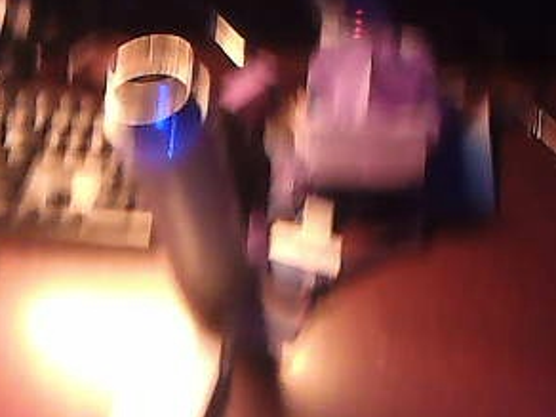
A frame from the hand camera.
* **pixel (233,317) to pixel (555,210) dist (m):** 0.277
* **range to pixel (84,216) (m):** 0.741
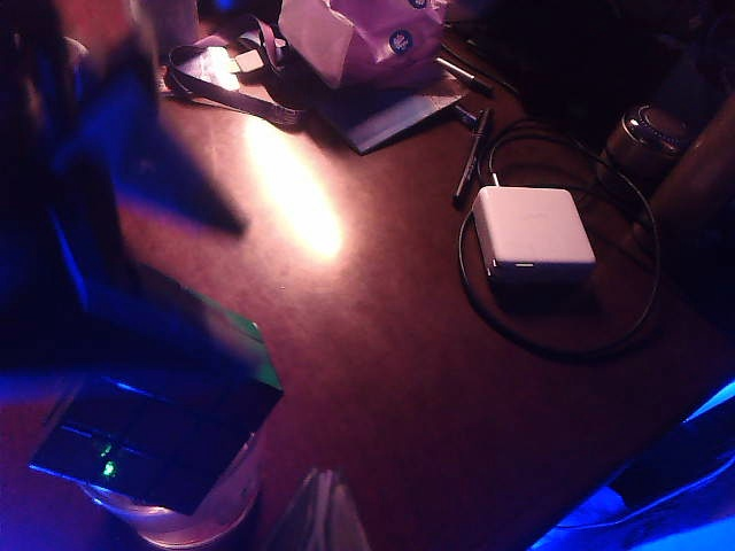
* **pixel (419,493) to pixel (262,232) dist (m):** 0.216
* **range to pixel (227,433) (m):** 0.185
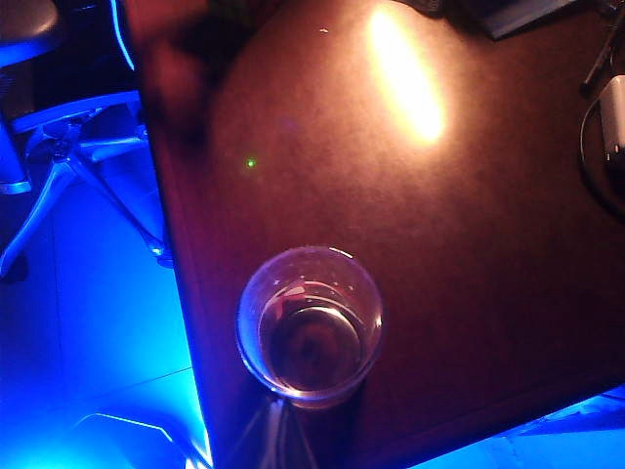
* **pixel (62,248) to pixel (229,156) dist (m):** 1.019
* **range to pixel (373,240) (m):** 0.349
